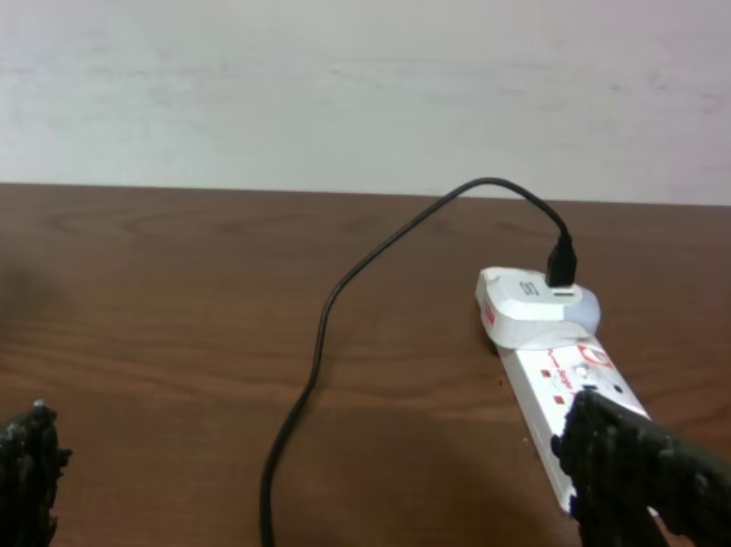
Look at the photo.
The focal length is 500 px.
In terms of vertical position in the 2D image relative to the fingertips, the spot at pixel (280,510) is further down.
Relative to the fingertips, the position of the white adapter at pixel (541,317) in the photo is higher.
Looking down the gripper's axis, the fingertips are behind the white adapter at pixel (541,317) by 8.0 inches.
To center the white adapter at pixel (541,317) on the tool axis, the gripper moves 6.0 inches to the right and 3.5 inches down.
